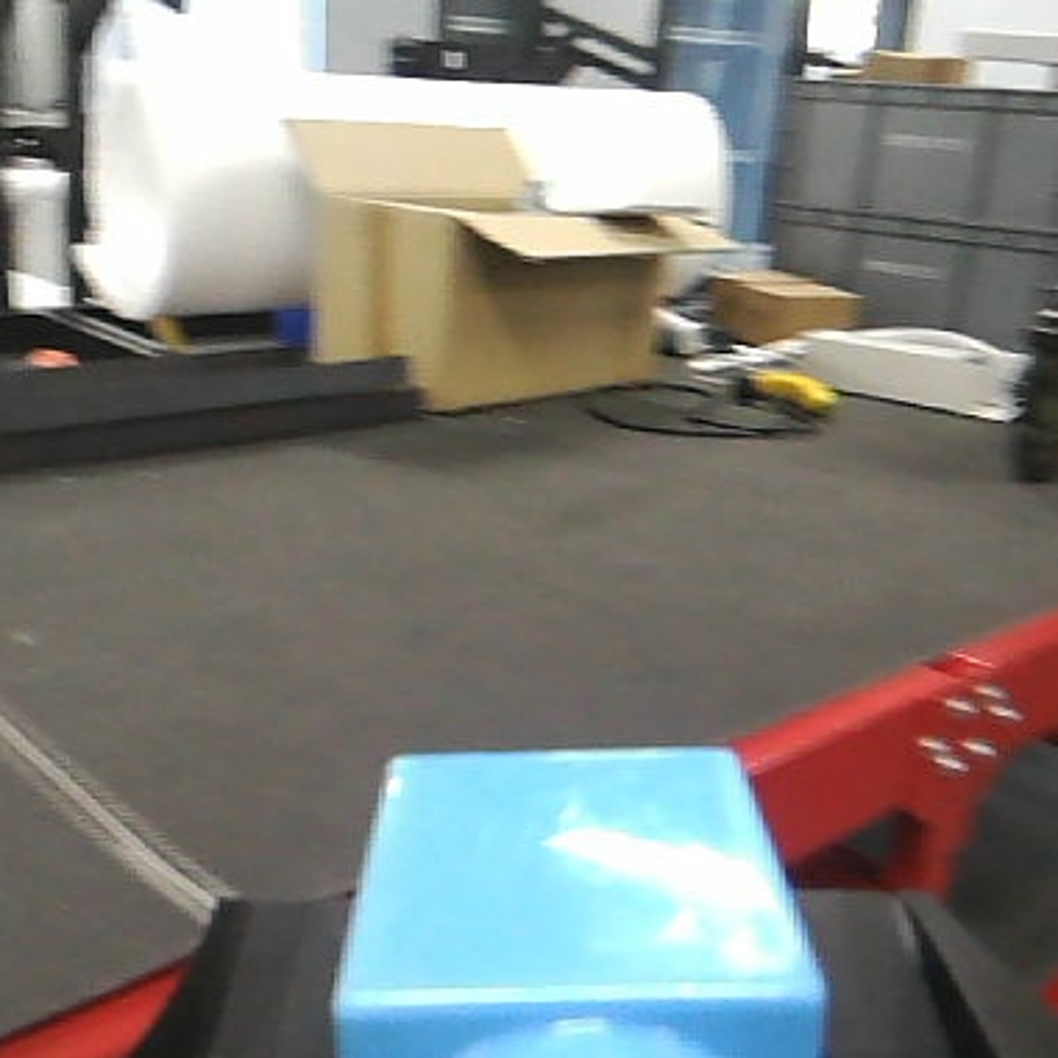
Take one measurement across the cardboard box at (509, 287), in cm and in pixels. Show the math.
Real span ~ 37.2 cm
Opposite edges: (506, 398), (513, 142)
Apparent span = sqrt((513 - 506)**2 + (398 - 142)**2) = 256 px
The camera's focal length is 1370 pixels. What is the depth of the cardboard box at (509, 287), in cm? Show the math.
Depth = focal length * real span / apparent span = 1370 * 37.2 / 256 = 199.1 cm
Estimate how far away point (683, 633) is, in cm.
114.9
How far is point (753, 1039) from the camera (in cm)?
8.9
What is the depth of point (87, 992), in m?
0.647
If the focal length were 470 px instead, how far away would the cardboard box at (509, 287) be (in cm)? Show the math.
Depth = focal length * real span / apparent span = 470 * 37.2 / 256 = 68.3 cm
